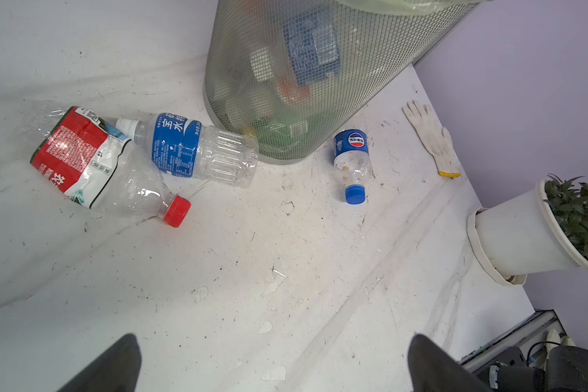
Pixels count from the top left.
Reply with right or left: which side of the bottle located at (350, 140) is the white plastic pot located at (526, 244) on in the image?
Answer:
right
left or right: which way does the plant go to reach the bottle?
Answer:
left
To get the bottle to the plant, which way does it have to go in the frame: down or up?
Answer:
down
Is the bottle less broad than 1.4 inches? (yes/no)
Answer:
no
